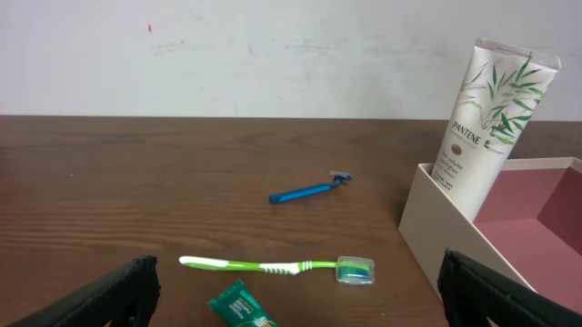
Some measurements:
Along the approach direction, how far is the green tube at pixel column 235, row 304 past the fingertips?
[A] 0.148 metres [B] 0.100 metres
B

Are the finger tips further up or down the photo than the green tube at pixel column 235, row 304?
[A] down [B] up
B

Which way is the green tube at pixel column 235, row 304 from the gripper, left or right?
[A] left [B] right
A

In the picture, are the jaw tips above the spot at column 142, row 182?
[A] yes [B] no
B

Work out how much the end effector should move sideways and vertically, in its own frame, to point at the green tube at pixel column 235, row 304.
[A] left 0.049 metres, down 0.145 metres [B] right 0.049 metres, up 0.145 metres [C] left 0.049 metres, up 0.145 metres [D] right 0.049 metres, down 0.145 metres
A

